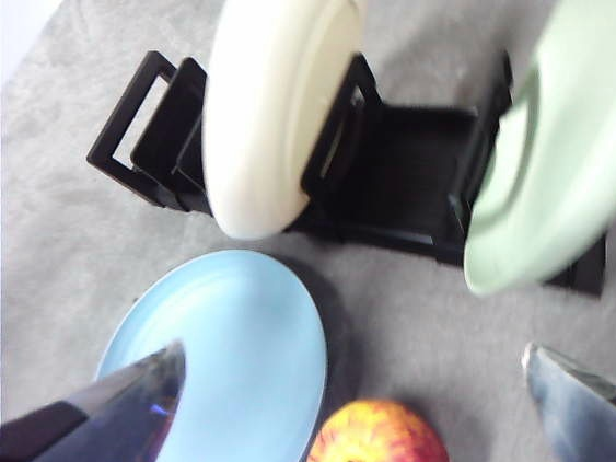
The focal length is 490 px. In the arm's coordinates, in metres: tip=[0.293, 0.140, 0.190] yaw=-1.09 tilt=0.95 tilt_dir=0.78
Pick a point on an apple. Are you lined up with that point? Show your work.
Apple: at (378, 453)
Where the gripper would land, going straight down: (475, 454)
Error right in the image ≈ -0.036 m
Error up in the image ≈ -0.007 m
Image right, in the arm's axes = (cos(yaw), sin(yaw)) = (cos(-1.09), sin(-1.09)) = (0.462, -0.887)
Image up, in the arm's axes = (-sin(yaw), cos(yaw)) = (0.887, 0.462)
Move = error right · image right + error up · image up = -0.036 · (0.462, -0.887) + (-0.007) · (0.887, 0.462) = (-0.023, 0.029) m
Goal = tip + move = (0.293, 0.140) + (-0.023, 0.029) = (0.270, 0.169) m
Length of the move = √((-0.023)² + 0.029²) = 0.037 m
Lined up (within 0.02 m)? 0.037 ≥ 0.02, so no
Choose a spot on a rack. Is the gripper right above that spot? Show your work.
Rack: at (405, 164)
Where the gripper would land, going straight down: (475, 454)
Error right in the image ≈ -0.026 m
Error up in the image ≈ 0.205 m
Image right, in the arm's axes = (cos(yaw), sin(yaw)) = (cos(-1.09), sin(-1.09)) = (0.462, -0.887)
Image up, in the arm's axes = (-sin(yaw), cos(yaw)) = (0.887, 0.462)
Move = error right · image right + error up · image up = -0.026 · (0.462, -0.887) + 0.205 · (0.887, 0.462) = (0.170, 0.118) m
Goal = tip + move = (0.293, 0.140) + (0.170, 0.118) = (0.463, 0.258) m
Length of the move = √(0.170² + 0.118²) = 0.207 m
Lined up (within 0.02 m)? 0.207 ≥ 0.02, so no
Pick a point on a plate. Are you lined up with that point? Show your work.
Plate: at (231, 362)
Where the gripper would land, going straight down: (475, 454)
Error right in the image ≈ -0.172 m
Error up in the image ≈ 0.072 m
Image right, in the arm's axes = (cos(yaw), sin(yaw)) = (cos(-1.09), sin(-1.09)) = (0.462, -0.887)
Image up, in the arm's axes = (-sin(yaw), cos(yaw)) = (0.887, 0.462)
Move = error right · image right + error up · image up = -0.172 · (0.462, -0.887) + 0.072 · (0.887, 0.462) = (-0.016, 0.186) m
Goal = tip + move = (0.293, 0.140) + (-0.016, 0.186) = (0.277, 0.326) m
Length of the move = √((-0.016)² + 0.186²) = 0.187 m
Lined up (within 0.02 m)? 0.187 ≥ 0.02, so no
